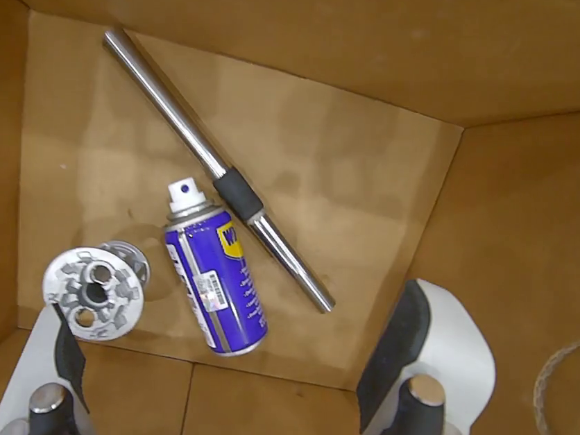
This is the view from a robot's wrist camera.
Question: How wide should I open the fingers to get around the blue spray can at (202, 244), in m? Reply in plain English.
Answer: The blue spray can at (202, 244) measures 0.043 m across.

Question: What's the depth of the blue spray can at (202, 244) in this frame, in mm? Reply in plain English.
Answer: The distance between the lens and the blue spray can at (202, 244) is 208 mm.

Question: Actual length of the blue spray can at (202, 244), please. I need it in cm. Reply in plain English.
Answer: Along its longest axis, the blue spray can at (202, 244) measures 12.2 cm.

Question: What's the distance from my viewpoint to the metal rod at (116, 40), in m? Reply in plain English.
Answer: The metal rod at (116, 40) appears at a camera distance of 0.188 m.

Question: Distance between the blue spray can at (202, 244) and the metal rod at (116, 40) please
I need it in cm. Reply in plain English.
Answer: distance from the blue spray can at (202, 244) to the metal rod at (116, 40) is roughly 13.0 cm

